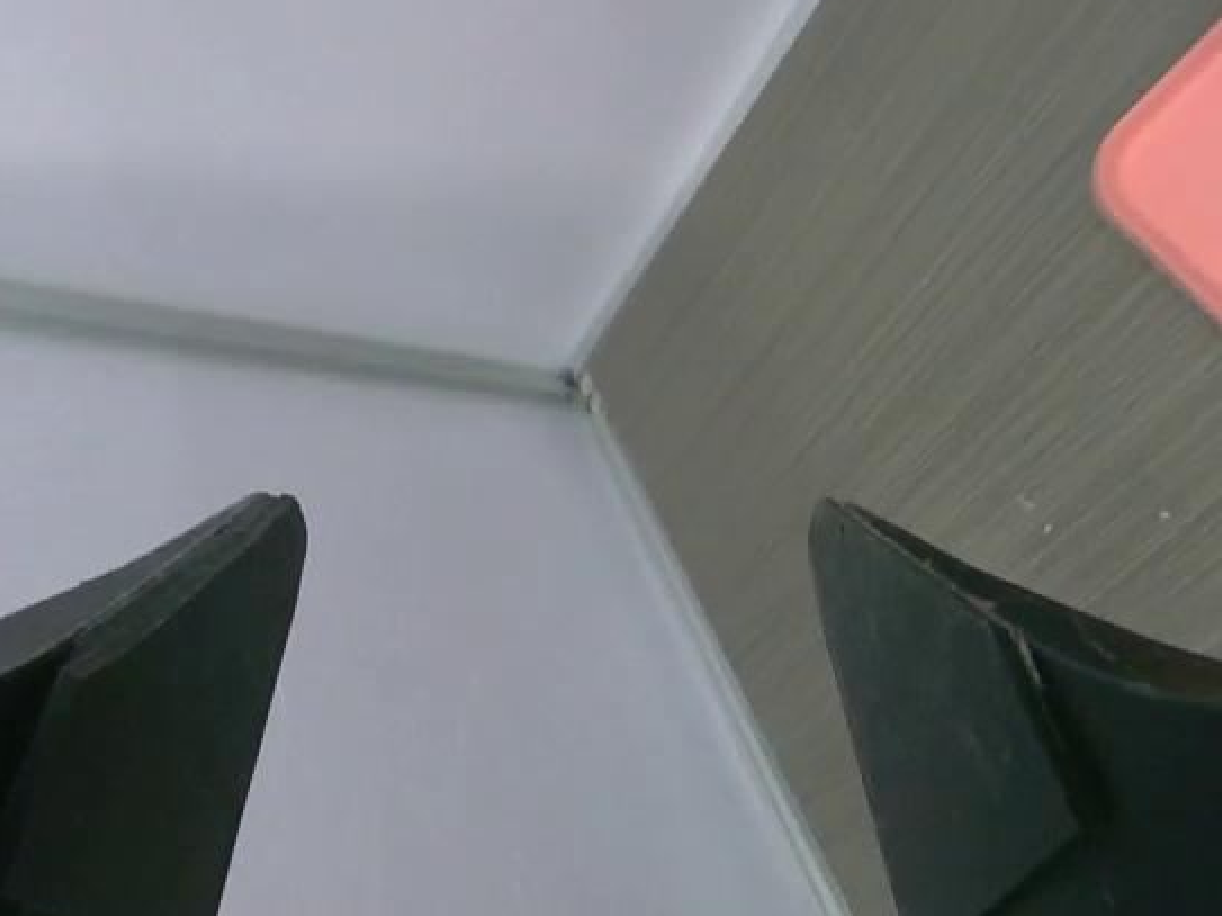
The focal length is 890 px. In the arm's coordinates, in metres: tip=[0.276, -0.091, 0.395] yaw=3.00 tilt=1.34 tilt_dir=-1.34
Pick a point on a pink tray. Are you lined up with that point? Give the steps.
Pink tray: at (1196, 165)
Spot straight below the gripper: right of the picture
Error right in the picture ≈ -0.014 m
Error up in the picture ≈ 0.193 m
Picture right, in the arm's axes = (cos(yaw), sin(yaw)) = (cos(3.00), sin(3.00)) = (-0.990, 0.141)
Picture up, in the arm's axes = (-sin(yaw), cos(yaw)) = (-0.141, -0.990)
Move = error right * picture right + error up * picture up = -0.014 * (-0.990, 0.141) + 0.193 * (-0.141, -0.990) = (-0.013, -0.193) m
Goal = tip + move = (0.276, -0.091) + (-0.013, -0.193) = (0.263, -0.284) m
Length of the move = sqrt((-0.013)^2 + (-0.193)^2) = 0.193 m
Lined up (within 0.02 m)? 0.193 >= 0.02, so no
